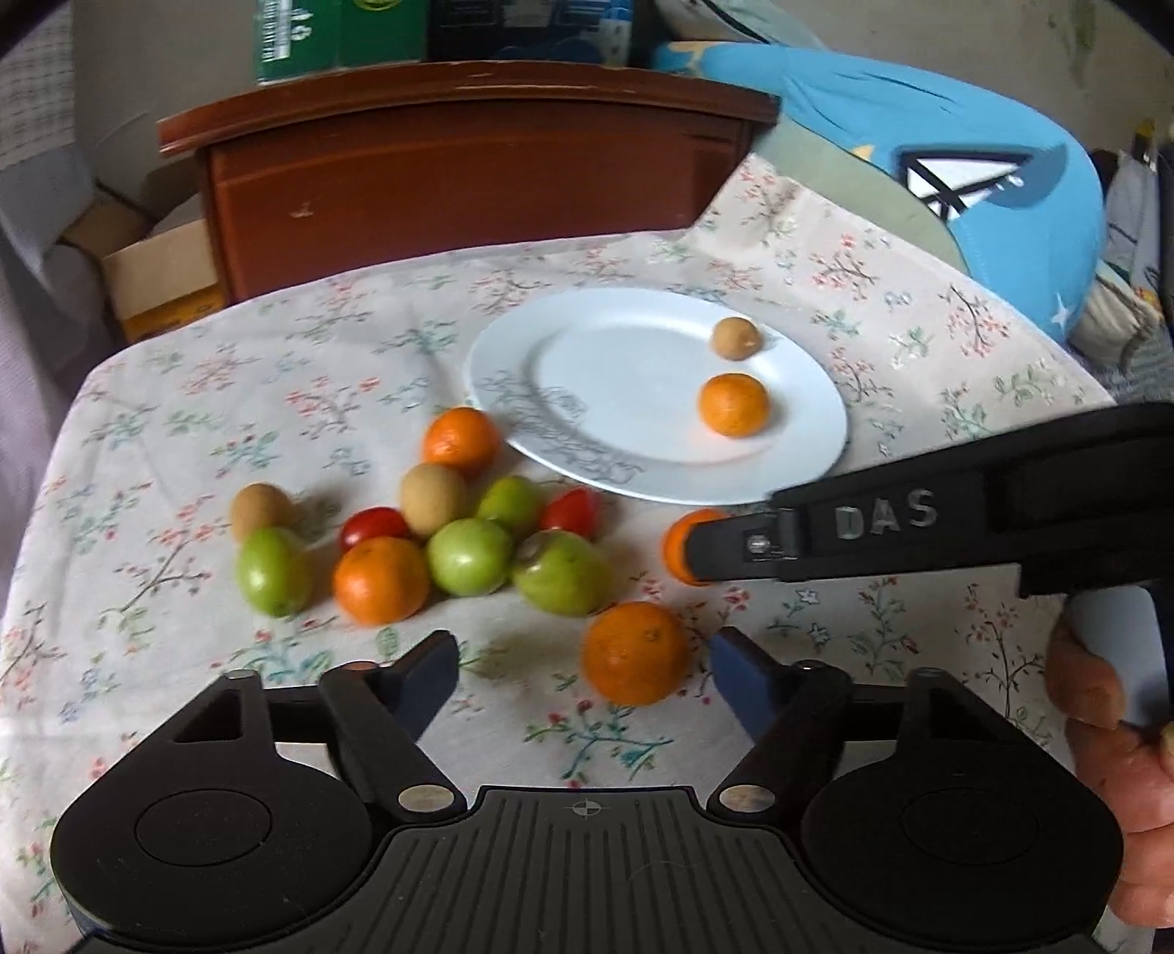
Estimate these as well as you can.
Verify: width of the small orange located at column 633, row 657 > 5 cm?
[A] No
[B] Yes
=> A
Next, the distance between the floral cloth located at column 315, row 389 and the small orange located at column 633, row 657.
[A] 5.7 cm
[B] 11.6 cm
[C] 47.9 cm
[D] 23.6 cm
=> D
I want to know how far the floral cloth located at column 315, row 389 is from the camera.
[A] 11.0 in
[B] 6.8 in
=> A
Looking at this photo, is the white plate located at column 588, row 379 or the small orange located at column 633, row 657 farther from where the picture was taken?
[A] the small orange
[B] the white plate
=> B
